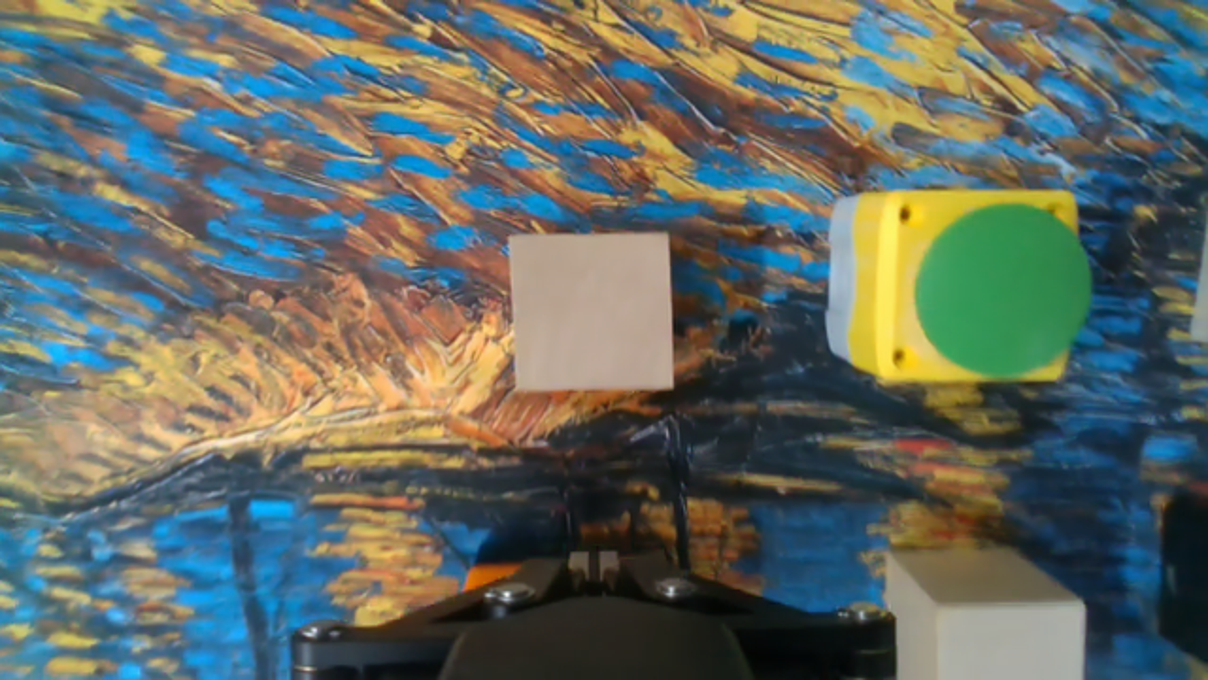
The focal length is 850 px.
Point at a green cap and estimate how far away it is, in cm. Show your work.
Position in the image: (1005, 272)
Edge pixels: (916, 290), (1090, 290)
Span in pixels = 1090 - 916 = 174 px
Physical span: about 6.0 cm
Distance = focal length * physical span / span in pixels = 850 * 6.0 / 174 = 29.3 cm
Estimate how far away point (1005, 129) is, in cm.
36.7
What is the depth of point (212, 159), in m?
0.358
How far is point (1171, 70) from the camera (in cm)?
36.6
